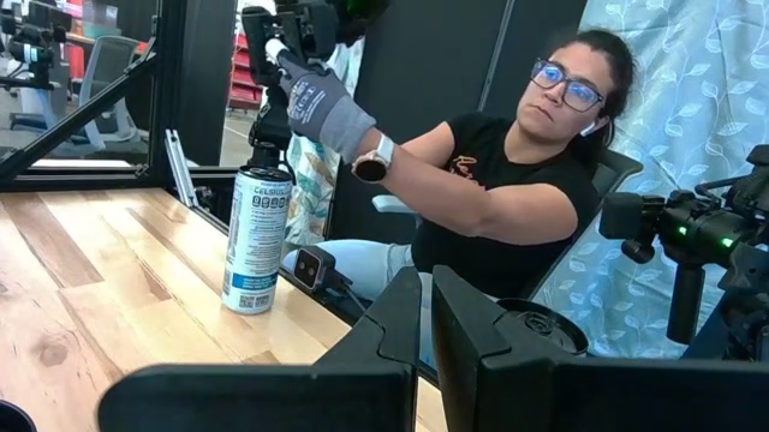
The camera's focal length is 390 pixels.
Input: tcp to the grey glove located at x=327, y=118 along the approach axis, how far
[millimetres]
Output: 330
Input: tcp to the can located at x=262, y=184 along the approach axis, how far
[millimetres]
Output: 283
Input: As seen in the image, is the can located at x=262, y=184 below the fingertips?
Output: no
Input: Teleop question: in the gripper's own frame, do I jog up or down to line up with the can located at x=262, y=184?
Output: down
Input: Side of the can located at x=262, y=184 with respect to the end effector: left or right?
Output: left
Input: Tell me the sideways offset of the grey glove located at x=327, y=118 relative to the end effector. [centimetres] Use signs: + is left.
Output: +7.6
